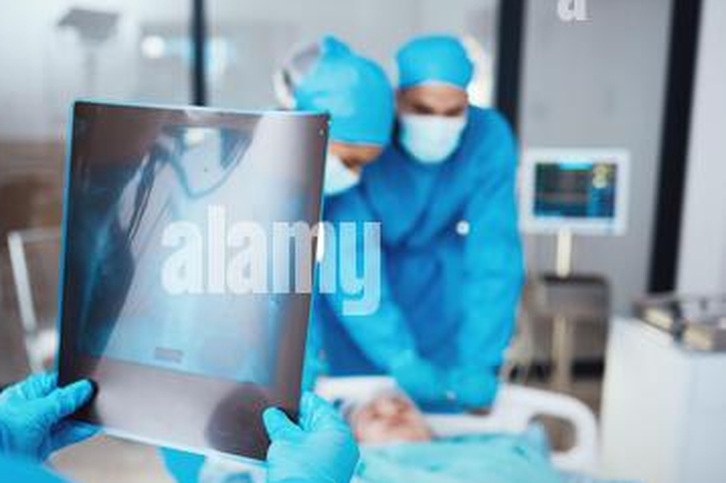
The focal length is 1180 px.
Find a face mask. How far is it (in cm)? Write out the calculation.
Pixel: (431, 136)
Opposite edges: (401, 138), (462, 134)
Span in the image = sqrt((462 - 401)^2 + (138 - 134)^2) = 61 px
Physical span: about 12.1 cm
Distance from the camera = focal length * physical span / span in the image = 1180 * 12.1 / 61 = 234.1 cm
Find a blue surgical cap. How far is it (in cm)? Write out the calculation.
Pixel: (348, 95)
Opposite edges: (320, 45), (387, 142)
Span in the image = sqrt((387 - 320)^2 + (142 - 45)^2) = 118 px
Physical span: about 19.2 cm
Distance from the camera = focal length * physical span / span in the image = 1180 * 19.2 / 118 = 192.0 cm
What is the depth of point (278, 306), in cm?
152.0
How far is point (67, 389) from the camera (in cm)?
161.1
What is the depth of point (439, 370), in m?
2.670
